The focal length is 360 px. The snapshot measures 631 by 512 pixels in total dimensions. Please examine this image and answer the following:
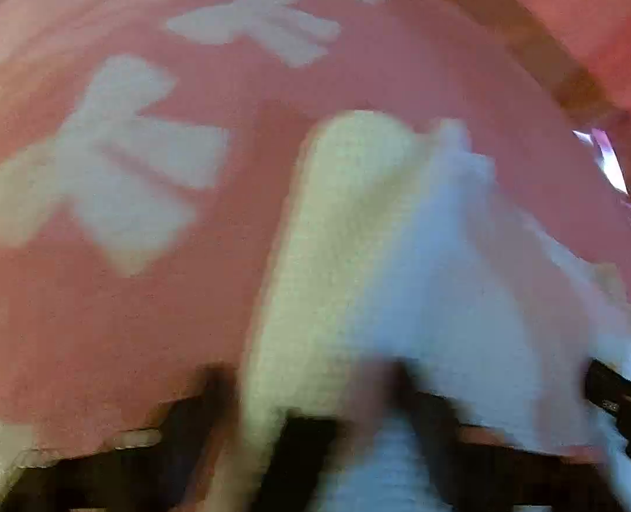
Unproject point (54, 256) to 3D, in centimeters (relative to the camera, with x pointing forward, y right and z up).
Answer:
(10.0, -9.0, 0.1)

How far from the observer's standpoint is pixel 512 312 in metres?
0.166

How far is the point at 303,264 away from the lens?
0.131 metres

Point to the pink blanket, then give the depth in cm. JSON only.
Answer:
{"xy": [46, 69], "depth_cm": 11.9}

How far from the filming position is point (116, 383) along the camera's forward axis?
0.096 metres

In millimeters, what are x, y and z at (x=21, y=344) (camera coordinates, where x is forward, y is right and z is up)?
(85, -96, -27)

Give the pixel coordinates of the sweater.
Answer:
(395, 258)

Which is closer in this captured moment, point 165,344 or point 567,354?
point 165,344

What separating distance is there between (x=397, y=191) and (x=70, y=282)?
0.442 feet

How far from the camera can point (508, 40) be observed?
0.321 meters

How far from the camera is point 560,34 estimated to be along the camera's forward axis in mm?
277

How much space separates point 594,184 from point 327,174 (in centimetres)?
37.0

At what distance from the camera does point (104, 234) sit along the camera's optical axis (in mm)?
110

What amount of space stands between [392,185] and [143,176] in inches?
4.10

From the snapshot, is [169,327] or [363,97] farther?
[363,97]

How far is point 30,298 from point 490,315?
0.193 meters

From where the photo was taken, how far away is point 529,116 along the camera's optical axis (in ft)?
0.945

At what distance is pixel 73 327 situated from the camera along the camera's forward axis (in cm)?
9.6

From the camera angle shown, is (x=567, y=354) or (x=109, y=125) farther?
(x=567, y=354)
